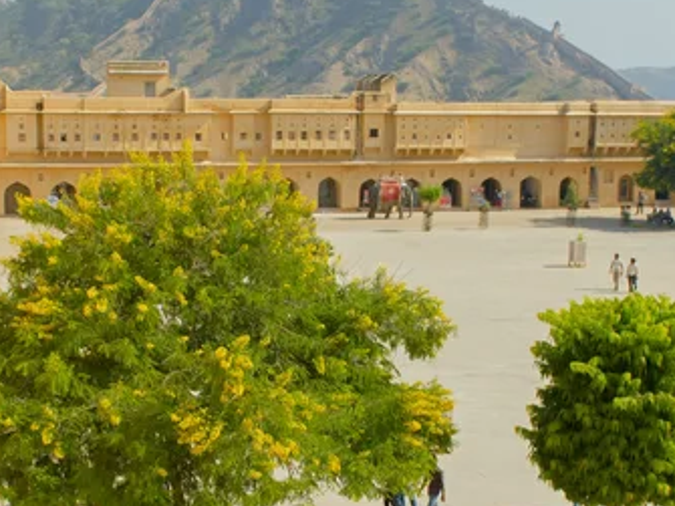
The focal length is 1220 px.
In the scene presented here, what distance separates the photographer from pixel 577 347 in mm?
12769

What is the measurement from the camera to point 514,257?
41659mm

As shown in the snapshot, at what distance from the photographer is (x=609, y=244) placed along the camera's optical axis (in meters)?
45.2

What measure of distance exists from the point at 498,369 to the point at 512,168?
37.2m

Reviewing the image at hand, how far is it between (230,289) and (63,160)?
141 feet

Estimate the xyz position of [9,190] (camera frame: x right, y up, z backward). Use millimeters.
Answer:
(-14718, 2808, -53828)

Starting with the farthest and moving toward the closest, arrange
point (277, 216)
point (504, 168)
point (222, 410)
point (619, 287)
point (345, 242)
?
point (504, 168) > point (345, 242) > point (619, 287) > point (277, 216) > point (222, 410)

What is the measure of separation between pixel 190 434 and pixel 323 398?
1.76 metres

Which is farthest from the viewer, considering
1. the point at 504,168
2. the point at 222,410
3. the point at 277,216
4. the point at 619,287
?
the point at 504,168

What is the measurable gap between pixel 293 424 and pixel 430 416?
5.97 ft

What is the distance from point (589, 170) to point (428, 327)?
50806 mm

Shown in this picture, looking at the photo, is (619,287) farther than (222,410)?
Yes

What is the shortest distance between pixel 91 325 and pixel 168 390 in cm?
112

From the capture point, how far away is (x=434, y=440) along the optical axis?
1202 centimetres

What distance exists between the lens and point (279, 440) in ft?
33.6

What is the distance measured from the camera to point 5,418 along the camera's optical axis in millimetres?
10152

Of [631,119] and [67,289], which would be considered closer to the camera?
[67,289]

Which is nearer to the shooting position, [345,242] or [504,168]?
[345,242]

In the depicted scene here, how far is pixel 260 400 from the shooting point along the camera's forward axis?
10.1 metres

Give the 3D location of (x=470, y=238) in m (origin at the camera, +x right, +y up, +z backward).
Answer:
(5.08, 0.53, -47.06)

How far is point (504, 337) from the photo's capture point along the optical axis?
2729cm

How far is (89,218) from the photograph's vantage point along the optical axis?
11.7 meters

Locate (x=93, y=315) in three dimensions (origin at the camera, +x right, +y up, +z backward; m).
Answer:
(-2.20, -0.56, -10.88)
